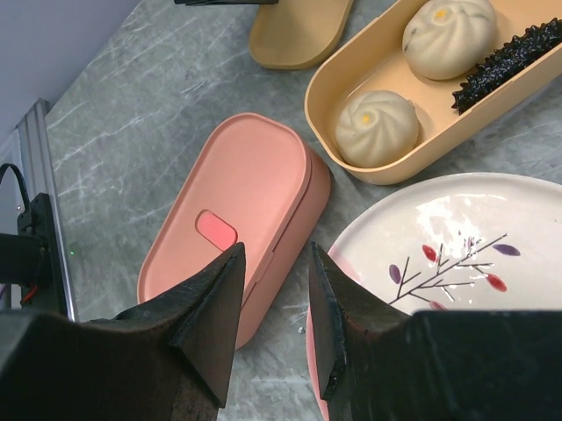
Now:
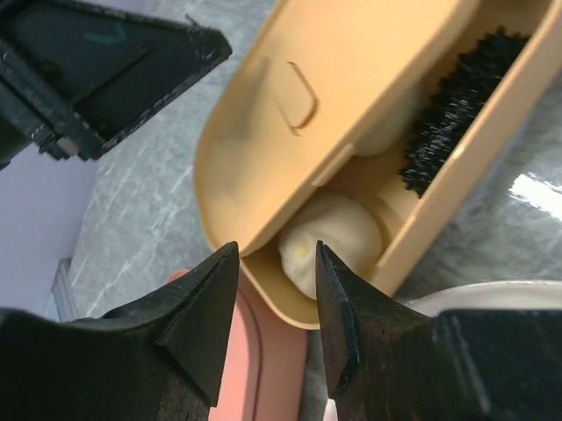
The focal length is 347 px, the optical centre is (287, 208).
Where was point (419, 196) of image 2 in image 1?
[459, 114]
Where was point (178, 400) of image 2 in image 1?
on the gripper
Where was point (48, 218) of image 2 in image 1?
[47, 51]
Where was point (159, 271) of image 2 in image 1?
[179, 130]
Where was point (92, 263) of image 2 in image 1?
[88, 110]
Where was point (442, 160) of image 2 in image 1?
[491, 89]
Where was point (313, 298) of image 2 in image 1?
[357, 161]
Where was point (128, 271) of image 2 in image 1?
[138, 125]
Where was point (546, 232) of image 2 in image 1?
[530, 157]
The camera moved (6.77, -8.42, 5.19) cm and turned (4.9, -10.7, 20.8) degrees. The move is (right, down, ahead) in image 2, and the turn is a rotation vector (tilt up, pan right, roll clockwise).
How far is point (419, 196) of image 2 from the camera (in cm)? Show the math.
Same point in image 1: (459, 114)
Lens distortion: small
With the camera's turn undone = (459, 114) rotated by (-4.9, 10.7, -20.8) degrees = (496, 65)
Disparity in y = 65 − 196 = -131 px
Pixels from centre = 65 − 208 = -143 px
Depth = (focal length × move down − pixels from centre × move ahead) ÷ disparity = (347 × (-8.42) − (-143) × 5.19) ÷ (-131) = (-2921.74 − (-742.17)) ÷ (-131) = -2179.57 ÷ (-131) = 16.6 cm
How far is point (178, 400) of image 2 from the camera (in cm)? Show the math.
Same point in image 1: it moves with the camera, so can't triangulate
Depth by eye ≈ 7.5 cm
